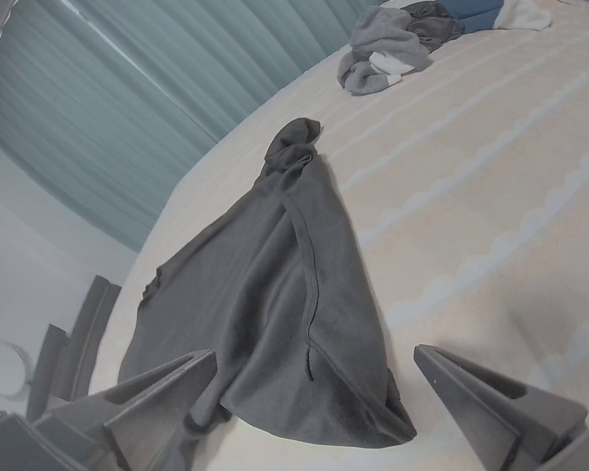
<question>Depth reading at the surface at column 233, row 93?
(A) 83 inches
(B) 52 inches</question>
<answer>B</answer>
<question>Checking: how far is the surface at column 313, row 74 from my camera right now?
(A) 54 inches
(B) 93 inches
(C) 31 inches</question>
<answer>C</answer>
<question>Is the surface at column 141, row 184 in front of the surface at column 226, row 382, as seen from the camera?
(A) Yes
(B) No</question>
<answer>B</answer>
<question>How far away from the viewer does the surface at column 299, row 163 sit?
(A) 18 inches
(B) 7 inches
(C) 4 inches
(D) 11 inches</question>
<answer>D</answer>
